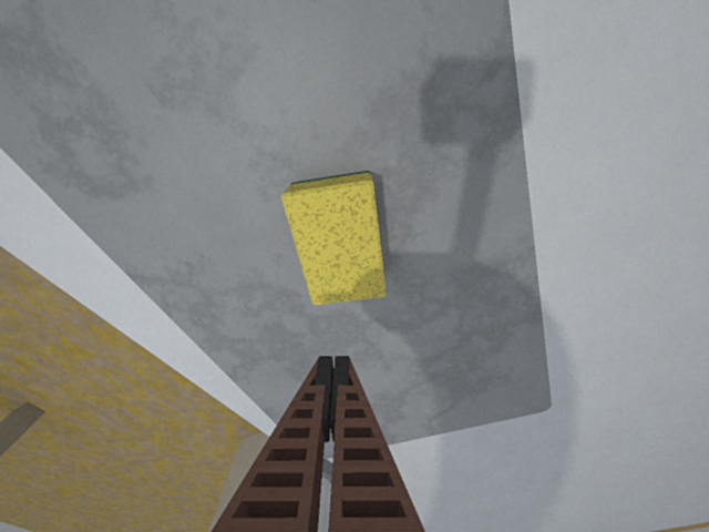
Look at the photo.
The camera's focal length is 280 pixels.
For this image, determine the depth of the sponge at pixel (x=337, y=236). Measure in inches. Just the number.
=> 7.4
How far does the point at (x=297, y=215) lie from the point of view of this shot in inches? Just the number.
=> 7.1
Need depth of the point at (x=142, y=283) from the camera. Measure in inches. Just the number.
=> 9.7
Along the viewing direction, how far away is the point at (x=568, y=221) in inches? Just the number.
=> 8.5
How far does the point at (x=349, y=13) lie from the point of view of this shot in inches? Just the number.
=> 6.0
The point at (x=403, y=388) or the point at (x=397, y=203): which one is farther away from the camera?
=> point at (x=403, y=388)
